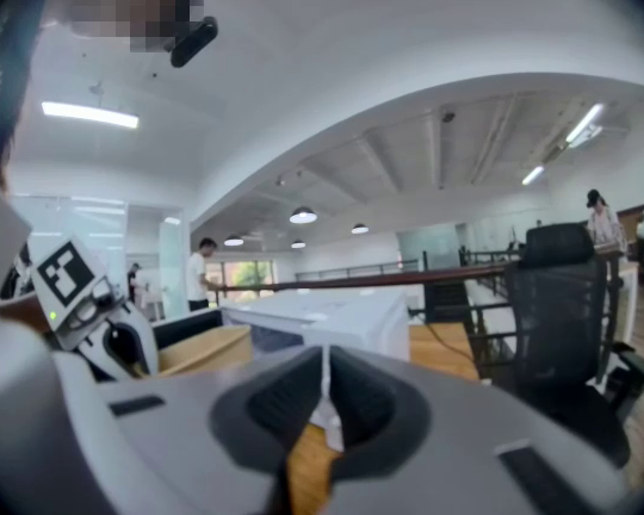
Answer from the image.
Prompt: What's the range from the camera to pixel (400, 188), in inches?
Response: Approx. 200.2 in.

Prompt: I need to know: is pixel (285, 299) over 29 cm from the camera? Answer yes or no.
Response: Yes.

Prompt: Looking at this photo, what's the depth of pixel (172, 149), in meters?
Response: Approx. 2.352 m.

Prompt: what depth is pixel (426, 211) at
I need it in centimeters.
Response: Approx. 492.5 cm.

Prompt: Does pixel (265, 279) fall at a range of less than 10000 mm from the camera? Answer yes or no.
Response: Yes.

